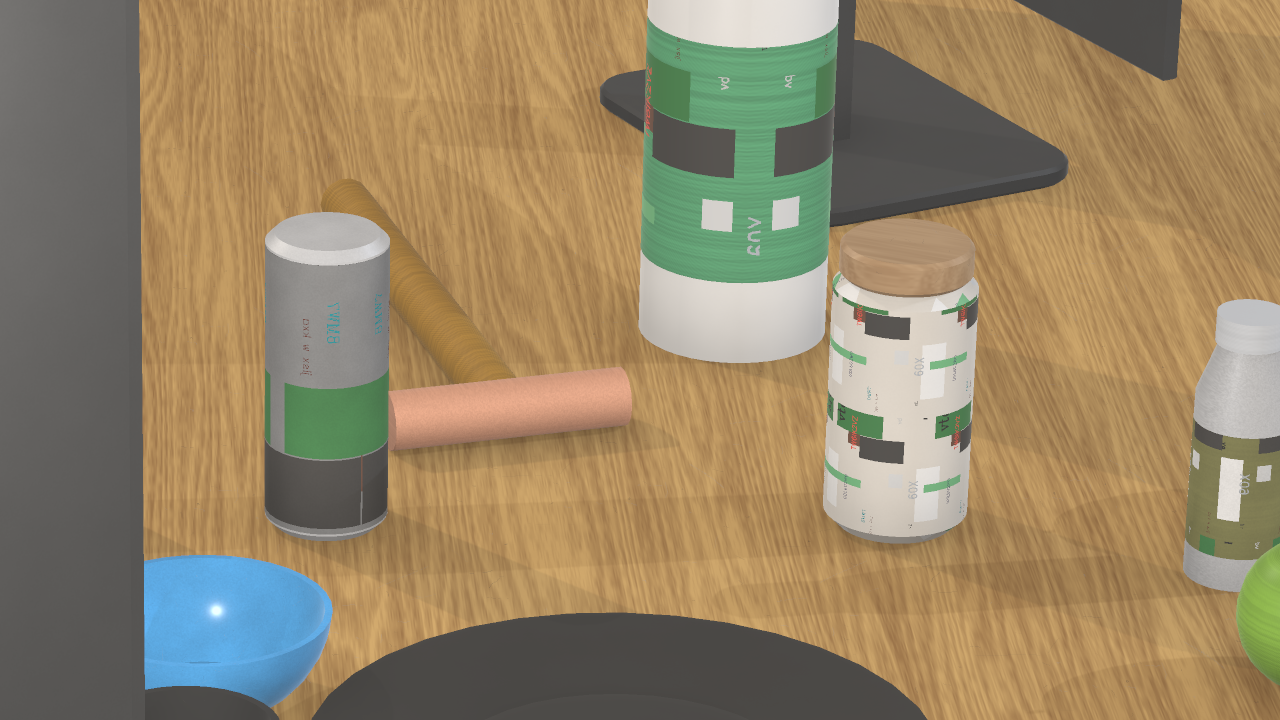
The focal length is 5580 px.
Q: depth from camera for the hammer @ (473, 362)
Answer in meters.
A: Around 2.52 m.
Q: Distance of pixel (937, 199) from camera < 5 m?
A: yes
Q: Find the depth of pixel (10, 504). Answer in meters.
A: Pixel (10, 504) sits about 1.86 m away.
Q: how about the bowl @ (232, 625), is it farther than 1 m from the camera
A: yes
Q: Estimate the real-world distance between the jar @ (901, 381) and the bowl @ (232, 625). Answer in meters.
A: Roughly 0.31 m.
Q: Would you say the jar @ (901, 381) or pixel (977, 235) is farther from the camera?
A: That's pixel (977, 235).
